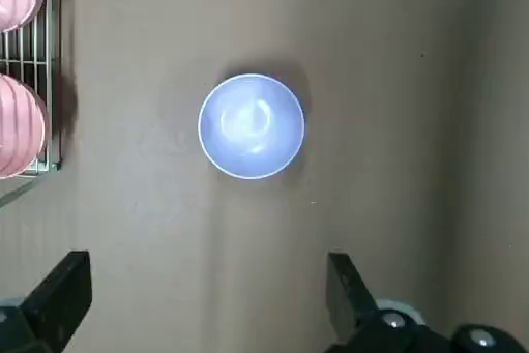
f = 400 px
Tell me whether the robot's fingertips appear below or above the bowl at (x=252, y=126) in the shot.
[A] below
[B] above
A
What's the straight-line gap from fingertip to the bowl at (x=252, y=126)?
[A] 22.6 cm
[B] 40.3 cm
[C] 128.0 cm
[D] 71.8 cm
B
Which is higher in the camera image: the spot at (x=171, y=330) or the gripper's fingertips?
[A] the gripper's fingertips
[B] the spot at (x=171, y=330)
A
